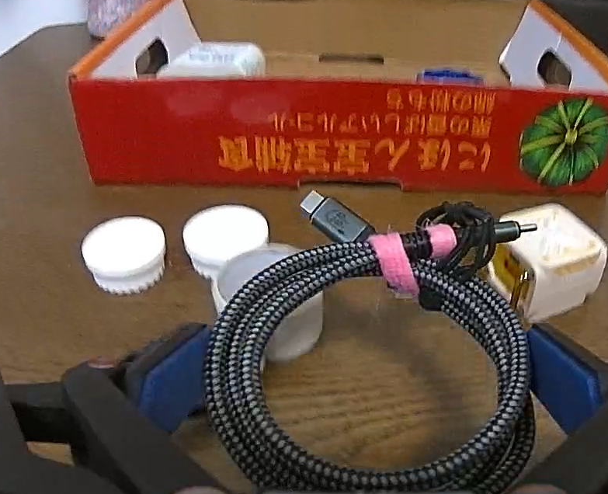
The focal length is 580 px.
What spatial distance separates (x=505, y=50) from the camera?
49.4 centimetres

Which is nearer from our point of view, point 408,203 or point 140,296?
point 140,296

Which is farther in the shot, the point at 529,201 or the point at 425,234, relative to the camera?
the point at 529,201

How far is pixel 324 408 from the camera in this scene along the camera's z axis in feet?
0.71

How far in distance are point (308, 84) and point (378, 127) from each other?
46mm

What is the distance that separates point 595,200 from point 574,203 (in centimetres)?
1.6

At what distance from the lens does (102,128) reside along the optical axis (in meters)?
0.32

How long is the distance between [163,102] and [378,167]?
0.417ft

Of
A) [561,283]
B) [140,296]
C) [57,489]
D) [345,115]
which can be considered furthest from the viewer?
[345,115]

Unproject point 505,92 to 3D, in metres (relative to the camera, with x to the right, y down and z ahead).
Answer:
(0.107, -0.082, 0.290)

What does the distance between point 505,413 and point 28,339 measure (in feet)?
0.69

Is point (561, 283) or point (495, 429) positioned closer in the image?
point (495, 429)

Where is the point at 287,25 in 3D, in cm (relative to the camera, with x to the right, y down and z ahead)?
(-1.8, -20.0, 50.0)

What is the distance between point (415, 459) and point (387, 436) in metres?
0.01

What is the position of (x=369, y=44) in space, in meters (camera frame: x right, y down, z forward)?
(0.058, -0.184, 0.505)

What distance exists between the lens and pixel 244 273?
243mm

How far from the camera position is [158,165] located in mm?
337

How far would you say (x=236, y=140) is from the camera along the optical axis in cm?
32.2

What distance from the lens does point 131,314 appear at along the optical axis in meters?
0.26

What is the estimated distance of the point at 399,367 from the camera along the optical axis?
0.23 meters

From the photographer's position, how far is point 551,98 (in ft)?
0.95

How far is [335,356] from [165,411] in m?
0.12

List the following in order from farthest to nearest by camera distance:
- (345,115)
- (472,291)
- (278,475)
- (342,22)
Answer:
(342,22) > (345,115) > (472,291) > (278,475)
